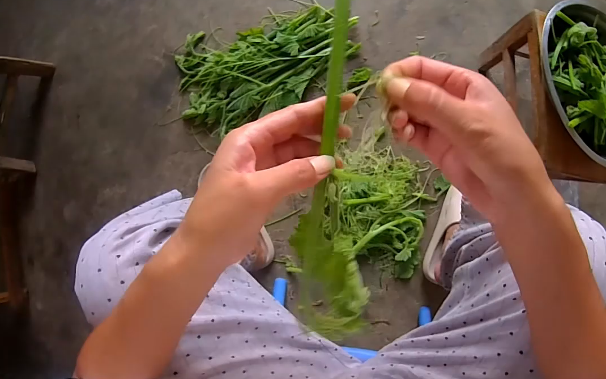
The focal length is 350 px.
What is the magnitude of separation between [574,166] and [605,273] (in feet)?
0.92

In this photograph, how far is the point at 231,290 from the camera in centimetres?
42.9

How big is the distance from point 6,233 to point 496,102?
49.52 inches

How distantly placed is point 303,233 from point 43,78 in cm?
98.7

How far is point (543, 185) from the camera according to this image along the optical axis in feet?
0.55

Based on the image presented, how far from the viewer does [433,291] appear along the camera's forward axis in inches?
29.46

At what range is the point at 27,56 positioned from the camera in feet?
2.65

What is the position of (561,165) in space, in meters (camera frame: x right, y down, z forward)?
(0.414, -0.049, 0.446)

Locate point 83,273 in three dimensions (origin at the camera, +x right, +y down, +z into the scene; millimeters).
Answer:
(-225, 81, 299)

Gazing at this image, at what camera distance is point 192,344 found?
0.34 meters

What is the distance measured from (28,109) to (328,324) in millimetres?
1034

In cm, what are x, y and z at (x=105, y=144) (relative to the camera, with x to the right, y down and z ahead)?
(-50.3, -12.7, 78.8)

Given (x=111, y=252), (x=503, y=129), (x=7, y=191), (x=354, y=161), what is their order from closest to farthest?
(x=503, y=129) < (x=111, y=252) < (x=354, y=161) < (x=7, y=191)

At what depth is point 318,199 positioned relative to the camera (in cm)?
24.7

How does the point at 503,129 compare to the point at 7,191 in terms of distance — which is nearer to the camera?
the point at 503,129

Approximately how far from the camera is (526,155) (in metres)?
0.17

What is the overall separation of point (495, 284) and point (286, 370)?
0.28m

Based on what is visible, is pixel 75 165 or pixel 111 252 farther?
pixel 75 165

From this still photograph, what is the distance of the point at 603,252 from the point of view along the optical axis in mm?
237

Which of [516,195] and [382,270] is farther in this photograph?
[382,270]

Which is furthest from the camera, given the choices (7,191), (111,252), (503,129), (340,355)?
(7,191)

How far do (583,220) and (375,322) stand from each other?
23.16 inches

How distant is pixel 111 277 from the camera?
0.29m
